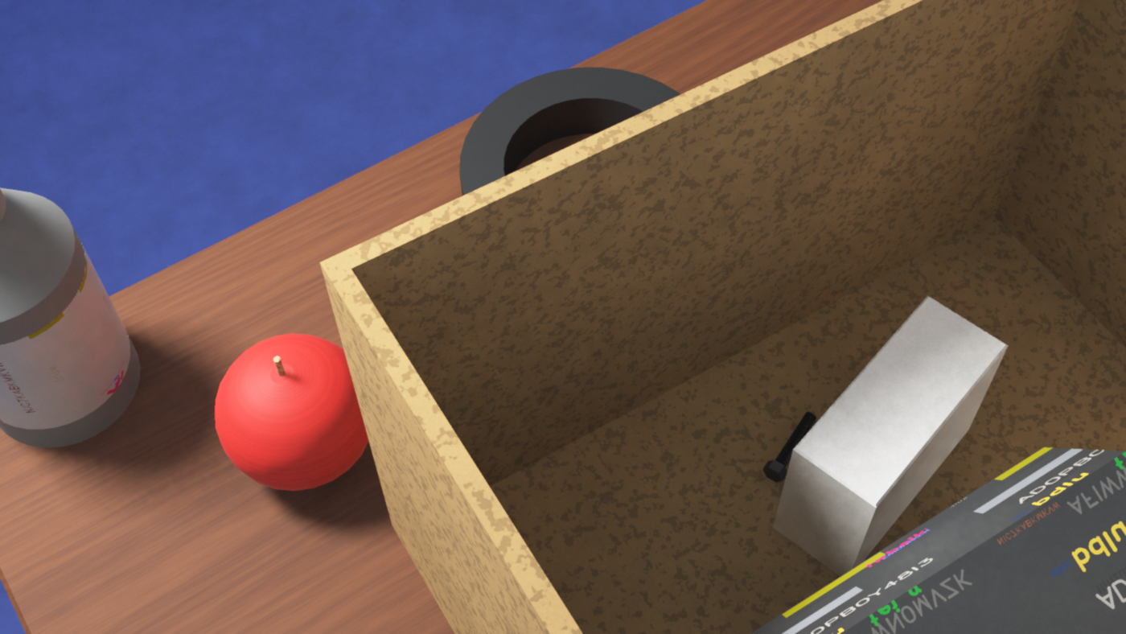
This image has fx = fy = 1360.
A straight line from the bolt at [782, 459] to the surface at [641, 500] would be 5.7 cm long.
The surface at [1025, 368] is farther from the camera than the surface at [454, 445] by 20.6 cm.
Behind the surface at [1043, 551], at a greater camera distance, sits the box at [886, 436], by 8.5 cm.
